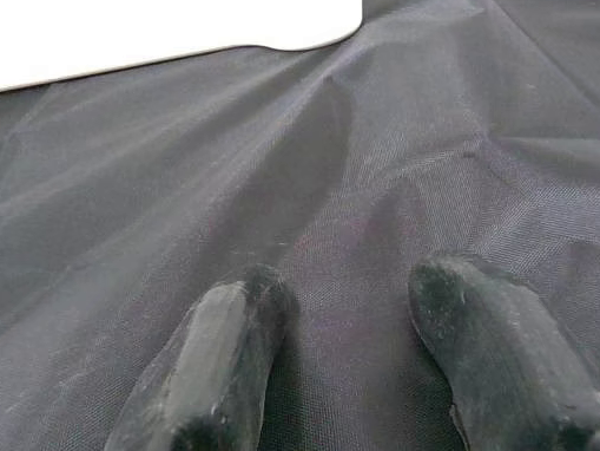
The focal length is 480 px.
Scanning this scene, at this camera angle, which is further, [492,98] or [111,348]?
[492,98]

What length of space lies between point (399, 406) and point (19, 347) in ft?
0.27

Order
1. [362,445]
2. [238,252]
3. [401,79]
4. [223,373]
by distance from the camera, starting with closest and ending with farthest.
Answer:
1. [223,373]
2. [362,445]
3. [238,252]
4. [401,79]

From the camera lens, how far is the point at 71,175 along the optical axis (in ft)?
0.54

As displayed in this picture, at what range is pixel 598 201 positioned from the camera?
0.409 ft

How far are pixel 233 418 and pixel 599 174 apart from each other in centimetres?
12.1

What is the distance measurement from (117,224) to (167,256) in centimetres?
3.9

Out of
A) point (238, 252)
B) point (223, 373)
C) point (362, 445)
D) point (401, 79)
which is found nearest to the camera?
point (223, 373)

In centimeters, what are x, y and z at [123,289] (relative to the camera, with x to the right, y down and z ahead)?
(-4.1, 1.5, 11.1)

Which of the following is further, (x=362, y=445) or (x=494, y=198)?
(x=494, y=198)

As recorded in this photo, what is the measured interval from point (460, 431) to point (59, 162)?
155mm

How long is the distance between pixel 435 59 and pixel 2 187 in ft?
0.54

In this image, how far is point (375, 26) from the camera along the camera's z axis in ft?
0.68

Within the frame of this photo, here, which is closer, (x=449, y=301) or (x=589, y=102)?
(x=449, y=301)

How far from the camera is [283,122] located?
0.542ft

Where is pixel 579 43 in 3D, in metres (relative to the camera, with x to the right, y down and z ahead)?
(0.110, -0.072, 0.184)

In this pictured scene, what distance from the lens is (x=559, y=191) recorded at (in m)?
0.13

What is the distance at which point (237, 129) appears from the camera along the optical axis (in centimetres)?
17.0

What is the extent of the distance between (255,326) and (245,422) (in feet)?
0.04

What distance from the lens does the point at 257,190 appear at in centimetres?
14.4

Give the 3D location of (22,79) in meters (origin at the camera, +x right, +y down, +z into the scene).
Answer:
(-0.120, -0.063, 0.209)

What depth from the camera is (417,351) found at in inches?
3.82

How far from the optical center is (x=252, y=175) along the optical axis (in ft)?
0.49
